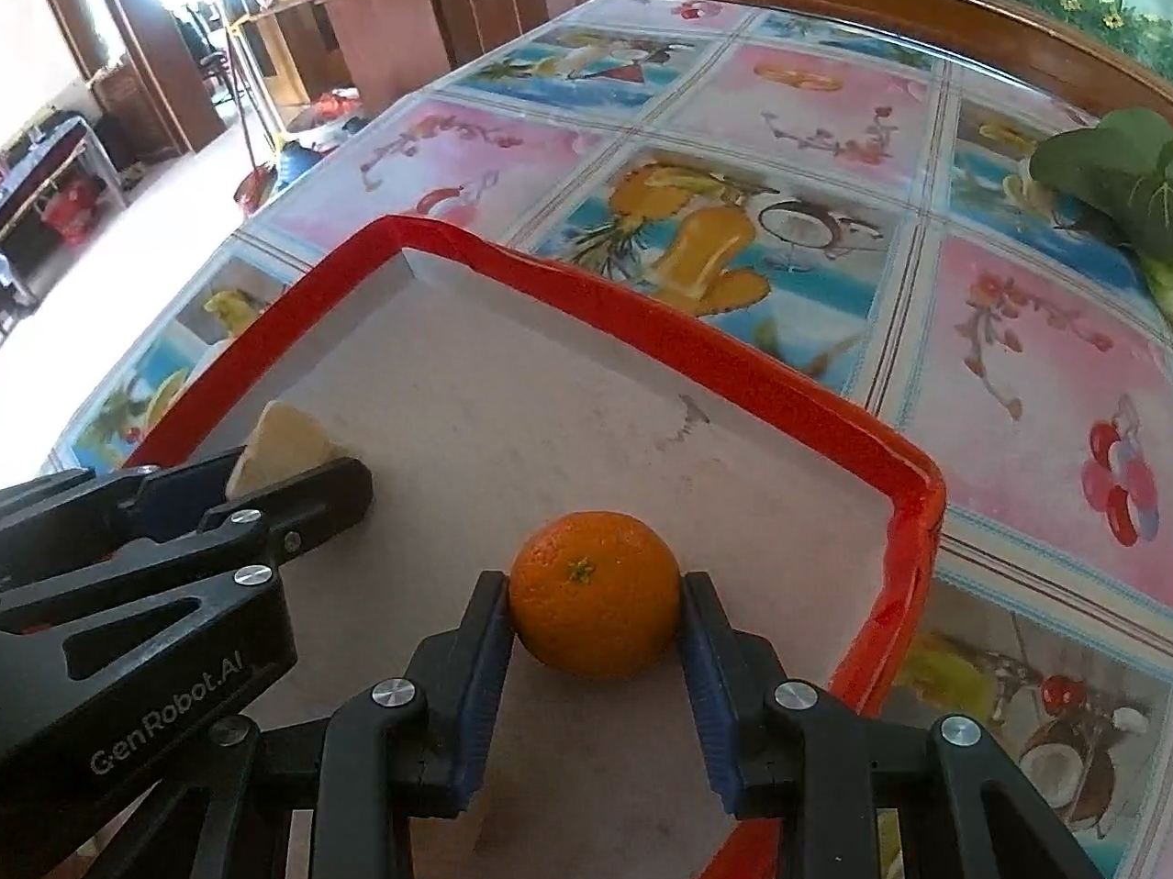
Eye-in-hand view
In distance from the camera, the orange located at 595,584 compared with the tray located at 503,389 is closer.
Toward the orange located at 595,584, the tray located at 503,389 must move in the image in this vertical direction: down.
